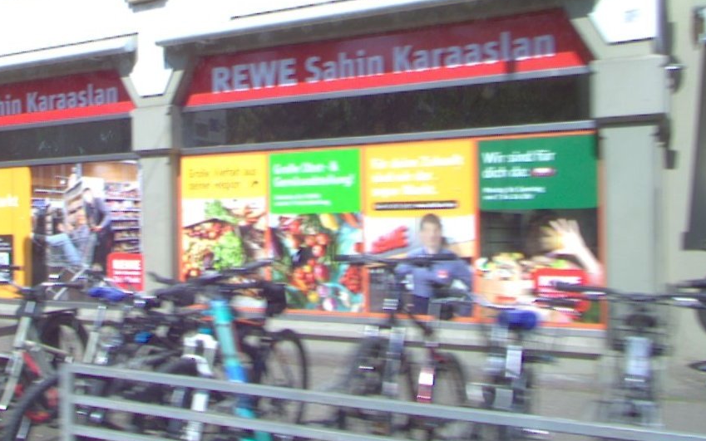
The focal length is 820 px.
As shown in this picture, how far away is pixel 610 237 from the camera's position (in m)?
7.25

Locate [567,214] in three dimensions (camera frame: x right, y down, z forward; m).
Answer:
(1.79, -0.05, 7.56)

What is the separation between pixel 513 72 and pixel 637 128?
1122 mm

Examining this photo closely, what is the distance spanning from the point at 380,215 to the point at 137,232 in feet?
9.40

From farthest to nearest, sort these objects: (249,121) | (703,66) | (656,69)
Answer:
(249,121) > (703,66) > (656,69)

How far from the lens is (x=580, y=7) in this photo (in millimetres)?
7277

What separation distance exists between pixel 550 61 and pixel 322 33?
6.79ft

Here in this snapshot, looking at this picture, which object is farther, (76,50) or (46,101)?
(46,101)

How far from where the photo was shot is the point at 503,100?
13091mm

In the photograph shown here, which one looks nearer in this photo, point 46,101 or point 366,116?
point 46,101

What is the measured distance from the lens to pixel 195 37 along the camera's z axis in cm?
826

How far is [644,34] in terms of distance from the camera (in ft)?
23.3

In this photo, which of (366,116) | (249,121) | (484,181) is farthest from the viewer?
(366,116)

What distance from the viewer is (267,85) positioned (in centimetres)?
849

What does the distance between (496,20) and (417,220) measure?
187 cm

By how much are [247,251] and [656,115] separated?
3939 mm

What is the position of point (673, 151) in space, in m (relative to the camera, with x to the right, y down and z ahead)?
(2.95, -0.63, 8.52)

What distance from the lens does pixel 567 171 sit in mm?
7548

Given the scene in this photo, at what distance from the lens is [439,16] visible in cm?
767

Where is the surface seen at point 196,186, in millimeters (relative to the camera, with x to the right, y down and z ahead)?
(-1701, -361, 8776)

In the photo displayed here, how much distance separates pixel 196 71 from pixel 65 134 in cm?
430

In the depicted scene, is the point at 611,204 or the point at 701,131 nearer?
the point at 611,204

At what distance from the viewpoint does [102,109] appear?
9.25 m
